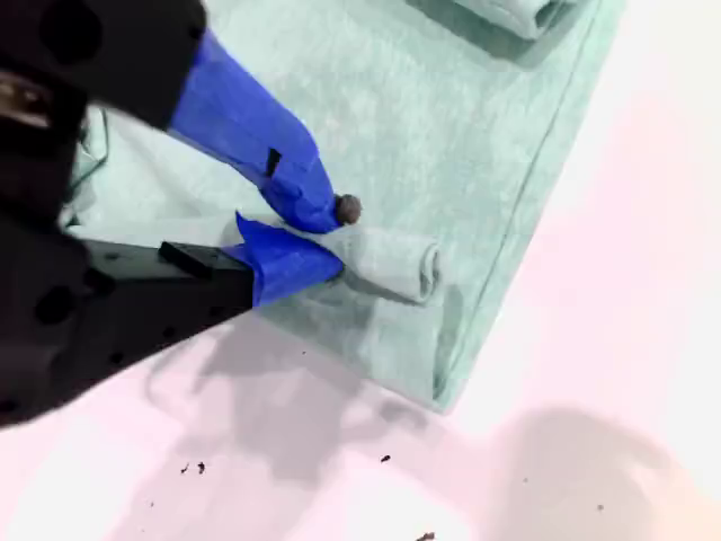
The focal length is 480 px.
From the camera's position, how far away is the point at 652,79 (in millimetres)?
129

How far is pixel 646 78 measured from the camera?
0.424 feet

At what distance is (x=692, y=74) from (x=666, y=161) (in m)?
0.024

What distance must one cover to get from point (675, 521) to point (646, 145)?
0.337 ft

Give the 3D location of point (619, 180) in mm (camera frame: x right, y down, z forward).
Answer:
(62, -23, 131)

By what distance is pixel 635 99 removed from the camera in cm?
13.0

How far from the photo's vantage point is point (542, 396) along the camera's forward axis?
13.9cm

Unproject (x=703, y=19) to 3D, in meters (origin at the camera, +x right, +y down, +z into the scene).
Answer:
(0.079, -0.066, 0.124)

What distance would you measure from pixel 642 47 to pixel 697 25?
0.013 metres

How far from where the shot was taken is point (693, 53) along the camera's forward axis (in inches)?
4.91

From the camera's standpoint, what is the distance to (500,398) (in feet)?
0.471

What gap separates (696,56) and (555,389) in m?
0.101

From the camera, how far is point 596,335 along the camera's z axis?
134 millimetres

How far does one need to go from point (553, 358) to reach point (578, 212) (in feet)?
0.151

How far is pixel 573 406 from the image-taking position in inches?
5.36

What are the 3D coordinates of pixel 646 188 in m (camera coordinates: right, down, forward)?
(0.067, -0.021, 0.128)

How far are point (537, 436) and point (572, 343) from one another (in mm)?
31

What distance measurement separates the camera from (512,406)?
142 millimetres
